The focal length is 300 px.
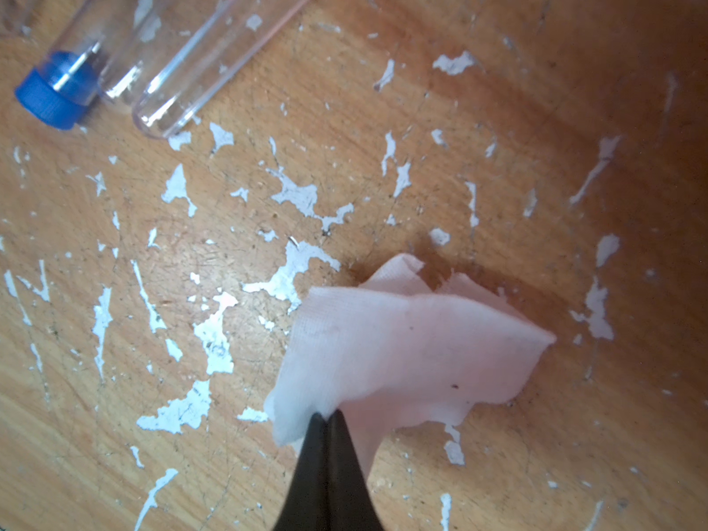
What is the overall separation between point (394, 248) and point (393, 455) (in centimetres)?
7.6

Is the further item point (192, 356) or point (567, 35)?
point (192, 356)

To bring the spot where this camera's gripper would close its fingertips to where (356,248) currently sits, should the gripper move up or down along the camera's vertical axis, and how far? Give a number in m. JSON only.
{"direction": "up", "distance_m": 0.054}

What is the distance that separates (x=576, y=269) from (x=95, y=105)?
6.93 inches

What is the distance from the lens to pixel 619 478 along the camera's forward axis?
0.117 meters

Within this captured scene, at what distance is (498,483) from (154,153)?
0.563ft

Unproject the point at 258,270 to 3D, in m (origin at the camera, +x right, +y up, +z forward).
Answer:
(-0.036, -0.002, 0.108)

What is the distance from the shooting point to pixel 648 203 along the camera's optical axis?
10.0cm

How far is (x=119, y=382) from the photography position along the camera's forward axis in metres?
0.118

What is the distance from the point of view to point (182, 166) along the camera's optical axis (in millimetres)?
102

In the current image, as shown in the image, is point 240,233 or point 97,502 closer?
point 240,233

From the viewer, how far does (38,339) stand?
11.6 cm

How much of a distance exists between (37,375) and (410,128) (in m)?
0.180

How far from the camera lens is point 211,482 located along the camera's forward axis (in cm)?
12.4

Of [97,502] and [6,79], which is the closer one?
[6,79]

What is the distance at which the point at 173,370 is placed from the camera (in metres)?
0.116

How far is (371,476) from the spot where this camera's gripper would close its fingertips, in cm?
4.1

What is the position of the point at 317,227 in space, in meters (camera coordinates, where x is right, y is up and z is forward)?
(-0.014, 0.013, 0.104)

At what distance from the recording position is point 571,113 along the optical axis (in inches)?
3.79

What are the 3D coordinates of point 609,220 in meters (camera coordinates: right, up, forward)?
(0.080, 0.013, 0.101)

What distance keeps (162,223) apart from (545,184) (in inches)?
5.25

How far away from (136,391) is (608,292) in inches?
7.08

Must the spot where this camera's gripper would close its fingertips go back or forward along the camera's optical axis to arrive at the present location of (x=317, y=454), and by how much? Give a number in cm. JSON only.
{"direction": "back", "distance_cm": 2.0}

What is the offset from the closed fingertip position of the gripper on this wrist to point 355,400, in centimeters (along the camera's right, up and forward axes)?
(0.8, 0.8, 0.2)

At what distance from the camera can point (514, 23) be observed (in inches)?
3.63
